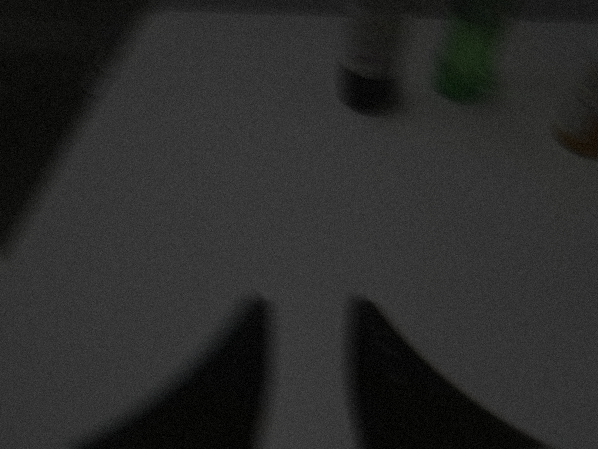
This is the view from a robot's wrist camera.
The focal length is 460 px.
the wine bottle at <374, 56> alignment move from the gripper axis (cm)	7 right / 5 up
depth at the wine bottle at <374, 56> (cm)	50
